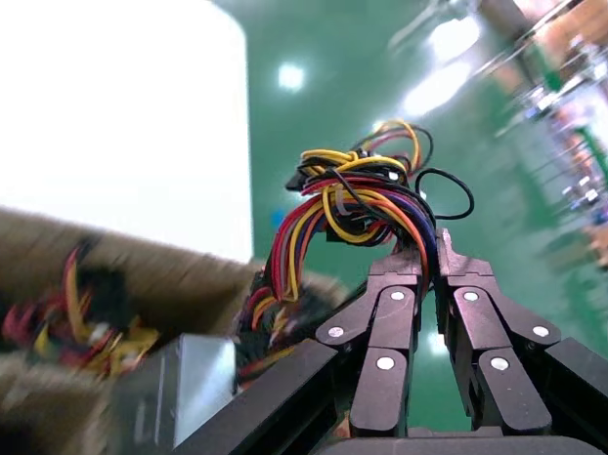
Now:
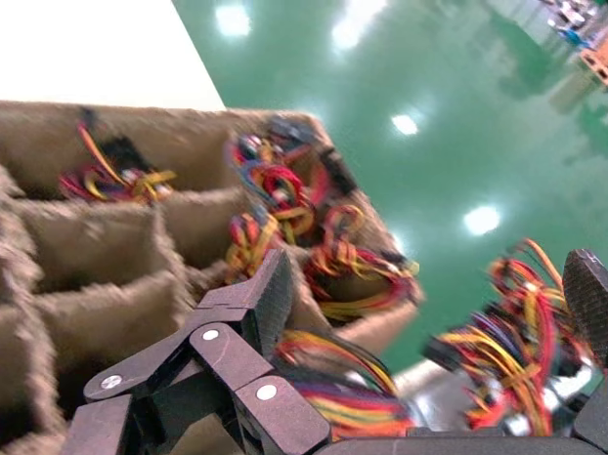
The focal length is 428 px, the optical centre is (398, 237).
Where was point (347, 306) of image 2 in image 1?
out of view
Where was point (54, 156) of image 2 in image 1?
[19, 271]
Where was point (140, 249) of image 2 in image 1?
[64, 419]
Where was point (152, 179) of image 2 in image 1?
[123, 348]
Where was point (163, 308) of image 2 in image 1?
out of view
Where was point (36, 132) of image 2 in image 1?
[10, 247]
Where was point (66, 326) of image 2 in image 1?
out of view
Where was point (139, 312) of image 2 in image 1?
out of view
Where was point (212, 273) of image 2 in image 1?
out of view
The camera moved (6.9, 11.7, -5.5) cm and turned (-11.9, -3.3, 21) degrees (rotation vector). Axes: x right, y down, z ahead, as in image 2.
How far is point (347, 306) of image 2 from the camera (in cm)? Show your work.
In image 1: out of view, so can't triangulate
Depth by eye ≈ 42.3 cm
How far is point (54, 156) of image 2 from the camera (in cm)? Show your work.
In image 1: (19, 271)
Lens distortion: small
Corrected for the turn = (19, 271) rotated by (11.9, 3.3, -21) degrees = (88, 305)
Parallax in y = 305 - 156 = 149 px
Pixels from centre = 305 - 237 = 68 px
Depth = (focal length · move down - pixels from centre · move ahead) / parallax = (428 · 11.7 - 68 · (-5.5)) / 149 = (5007.6 - (-374)) / 149 = 5381.6 / 149 = 36.1 cm
